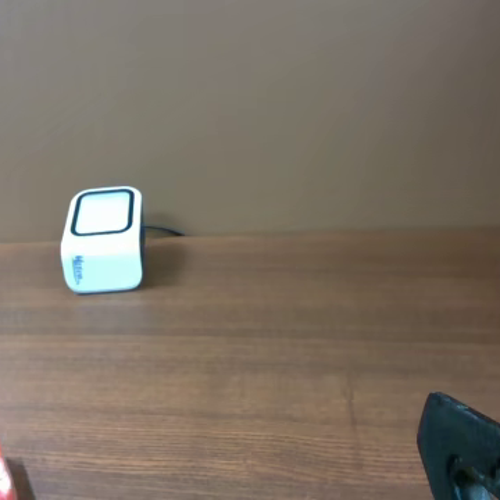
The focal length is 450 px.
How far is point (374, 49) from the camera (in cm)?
51.7
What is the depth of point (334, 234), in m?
0.611
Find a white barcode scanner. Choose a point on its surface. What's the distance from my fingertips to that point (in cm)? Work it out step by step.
Where the fingertips would meet: at (201, 414), depth ~ 9.5 cm
White barcode scanner: at (103, 240), depth ~ 50.4 cm
Ahead = object depth - fingertip depth = 50.4 - 9.5 = 40.9 cm
Right of the fingertips ~ -11.1 cm
Down from the fingertips ~ -4.3 cm
Distance = sqrt(ahead**2 + right**2 + down**2) = sqrt(40.9**2 + (-11.1)**2 + (-4.3)**2) = 42.6 cm
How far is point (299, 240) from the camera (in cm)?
60.2
